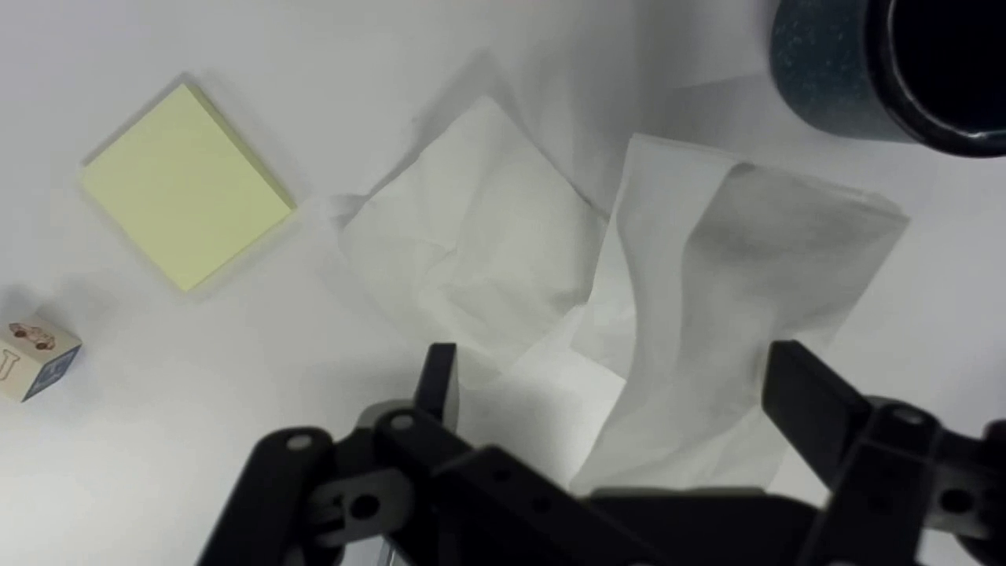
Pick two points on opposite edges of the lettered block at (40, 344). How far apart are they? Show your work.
True size ≈ 4.2 cm
Edge pixels: (40, 316), (40, 391)
Size in the image = 391 − 316 = 75 px
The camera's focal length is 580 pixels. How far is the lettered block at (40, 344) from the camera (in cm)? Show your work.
Distance = focal length × true size ÷ size in the image = 580 × 4.2 ÷ 75 = 32.5 cm
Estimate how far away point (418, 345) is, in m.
0.337
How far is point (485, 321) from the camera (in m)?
0.329
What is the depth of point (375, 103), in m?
0.294
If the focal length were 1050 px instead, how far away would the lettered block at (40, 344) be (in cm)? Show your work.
Distance = focal length × true size ÷ size in the image = 1050 × 4.2 ÷ 75 = 58.8 cm
